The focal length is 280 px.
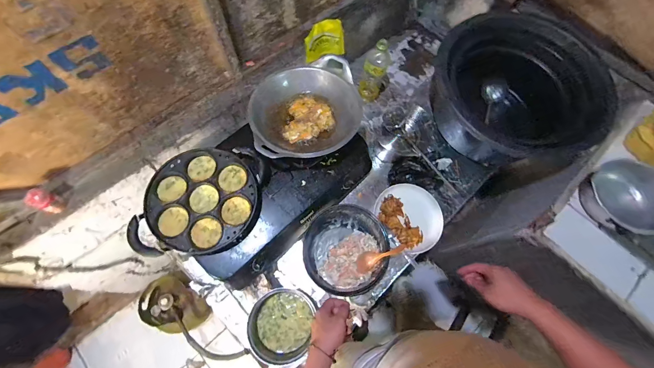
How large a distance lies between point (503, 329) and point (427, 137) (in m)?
0.88

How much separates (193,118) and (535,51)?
1.17 m

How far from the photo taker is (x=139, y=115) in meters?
0.78

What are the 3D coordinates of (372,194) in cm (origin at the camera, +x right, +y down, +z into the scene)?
(15.1, 3.6, 93.1)

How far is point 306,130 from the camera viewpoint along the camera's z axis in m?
0.82

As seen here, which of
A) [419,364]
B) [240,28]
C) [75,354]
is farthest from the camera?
[75,354]

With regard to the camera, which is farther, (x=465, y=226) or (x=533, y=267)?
(x=465, y=226)

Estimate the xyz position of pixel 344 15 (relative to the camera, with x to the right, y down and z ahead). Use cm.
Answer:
(6.5, -61.3, 101.2)

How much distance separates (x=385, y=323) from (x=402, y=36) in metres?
1.34

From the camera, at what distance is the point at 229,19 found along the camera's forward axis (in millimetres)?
729

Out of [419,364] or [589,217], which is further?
[589,217]

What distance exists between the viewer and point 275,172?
80.5 centimetres

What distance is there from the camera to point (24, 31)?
48.6 centimetres

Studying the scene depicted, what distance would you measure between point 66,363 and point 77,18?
1.65 meters

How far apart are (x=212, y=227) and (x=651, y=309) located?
1.15 metres

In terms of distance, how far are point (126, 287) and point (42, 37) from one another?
1110mm

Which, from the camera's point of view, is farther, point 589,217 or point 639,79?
point 639,79

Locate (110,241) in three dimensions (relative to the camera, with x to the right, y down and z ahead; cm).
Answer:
(-85.3, 22.7, 109.3)

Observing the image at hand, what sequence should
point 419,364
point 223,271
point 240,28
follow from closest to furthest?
point 419,364
point 223,271
point 240,28

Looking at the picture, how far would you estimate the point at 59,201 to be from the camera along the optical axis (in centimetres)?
73.5

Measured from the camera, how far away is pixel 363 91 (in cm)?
105.6

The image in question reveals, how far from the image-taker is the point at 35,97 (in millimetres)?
583

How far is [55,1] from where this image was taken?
497 millimetres
